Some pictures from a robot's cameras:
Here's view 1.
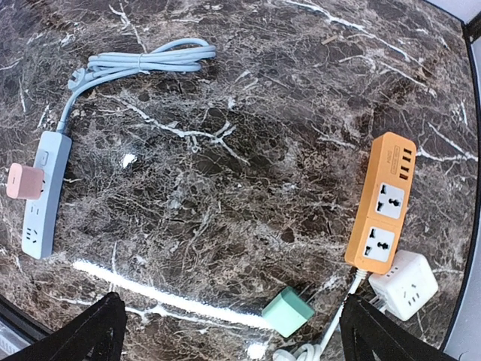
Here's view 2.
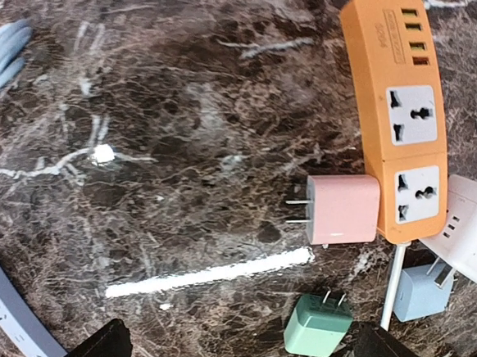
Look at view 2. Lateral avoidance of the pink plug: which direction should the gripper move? left
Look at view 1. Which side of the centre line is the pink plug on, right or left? left
